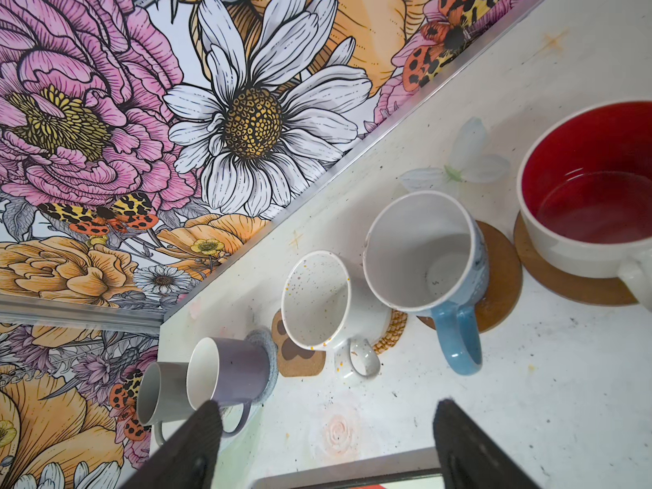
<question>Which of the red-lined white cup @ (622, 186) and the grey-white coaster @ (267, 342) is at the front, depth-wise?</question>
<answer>red-lined white cup</answer>
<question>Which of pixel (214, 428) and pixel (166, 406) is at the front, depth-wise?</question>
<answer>pixel (214, 428)</answer>
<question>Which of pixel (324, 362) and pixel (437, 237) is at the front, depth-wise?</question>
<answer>pixel (437, 237)</answer>
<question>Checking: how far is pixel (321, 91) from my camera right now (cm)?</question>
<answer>38</answer>
